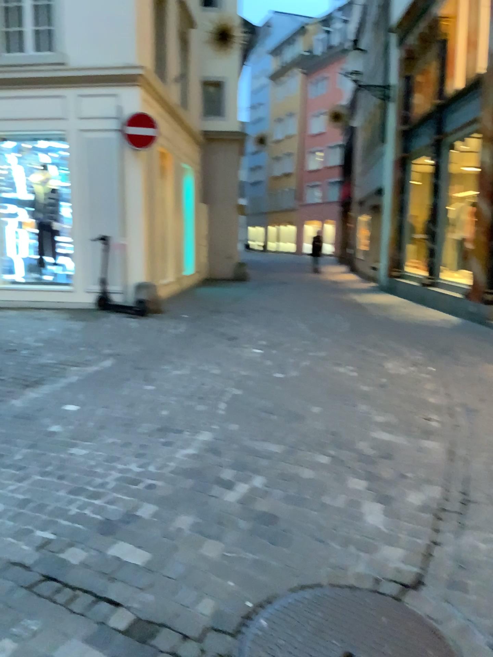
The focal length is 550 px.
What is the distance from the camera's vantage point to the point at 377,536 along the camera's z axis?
2.40 m

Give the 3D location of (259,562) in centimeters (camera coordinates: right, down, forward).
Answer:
(6, 97, 221)

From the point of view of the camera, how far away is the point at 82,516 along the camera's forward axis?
8.21 feet

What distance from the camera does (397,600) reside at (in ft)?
6.60

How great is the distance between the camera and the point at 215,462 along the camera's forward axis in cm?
309

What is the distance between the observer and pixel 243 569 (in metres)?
2.16

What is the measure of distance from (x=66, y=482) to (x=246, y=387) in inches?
75.0

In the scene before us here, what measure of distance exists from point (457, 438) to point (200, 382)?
6.79 feet

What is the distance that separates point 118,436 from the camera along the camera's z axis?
11.3 feet

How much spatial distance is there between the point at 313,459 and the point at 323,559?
94 cm

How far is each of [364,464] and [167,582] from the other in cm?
143

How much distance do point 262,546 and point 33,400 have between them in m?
2.59

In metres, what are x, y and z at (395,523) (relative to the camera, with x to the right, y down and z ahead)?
(0.68, 0.92, 2.50)

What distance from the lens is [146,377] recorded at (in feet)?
15.7

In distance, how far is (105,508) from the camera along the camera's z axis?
2.56m

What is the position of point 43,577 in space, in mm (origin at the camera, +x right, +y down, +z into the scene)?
(-760, 965, 2066)

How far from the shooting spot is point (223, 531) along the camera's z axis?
241 cm
